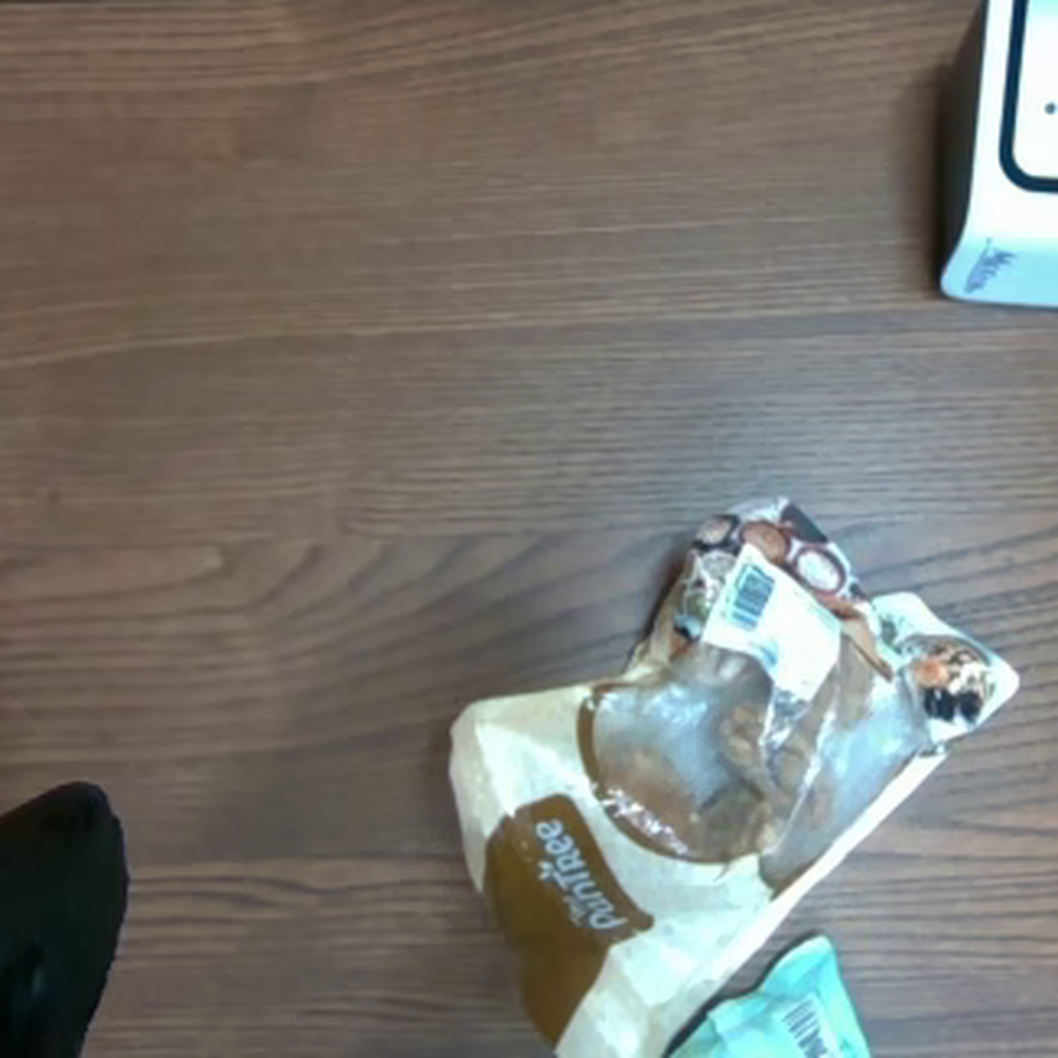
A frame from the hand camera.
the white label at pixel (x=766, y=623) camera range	38.7 cm
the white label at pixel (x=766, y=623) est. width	3.2 cm
